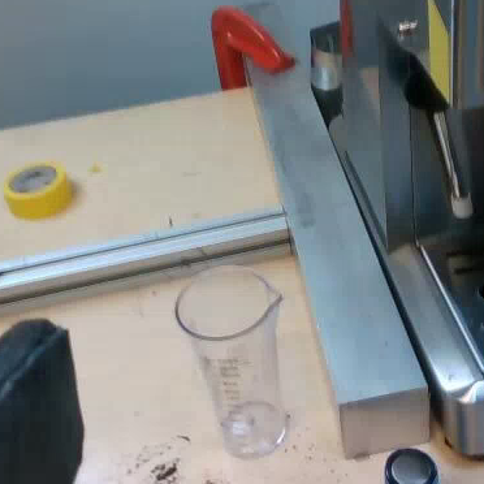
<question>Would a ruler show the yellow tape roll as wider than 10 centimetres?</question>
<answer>no</answer>
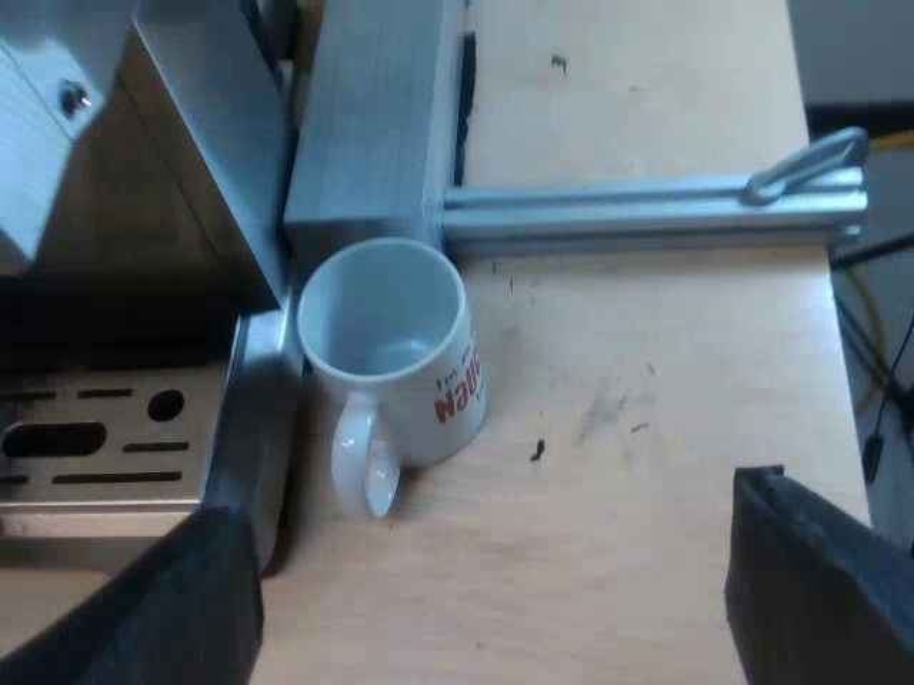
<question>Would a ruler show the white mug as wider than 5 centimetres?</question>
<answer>yes</answer>
